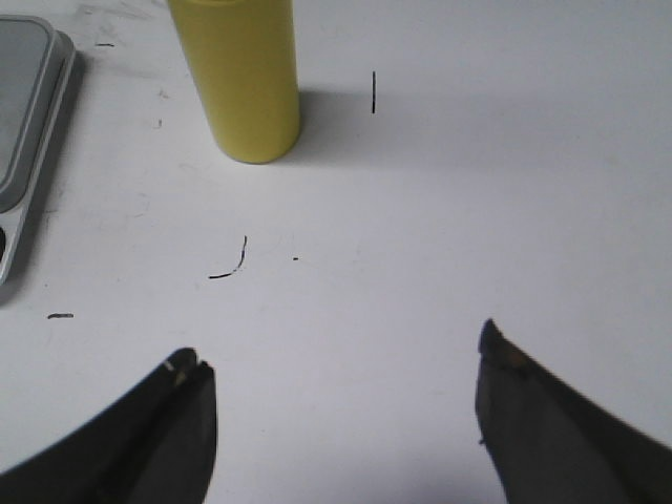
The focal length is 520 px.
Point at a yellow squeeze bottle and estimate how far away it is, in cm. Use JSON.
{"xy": [236, 41], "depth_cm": 26.0}
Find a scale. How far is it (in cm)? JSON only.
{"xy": [36, 53], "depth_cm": 35.1}
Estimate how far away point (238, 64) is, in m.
0.276
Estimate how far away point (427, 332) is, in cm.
32.2
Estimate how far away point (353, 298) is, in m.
0.329
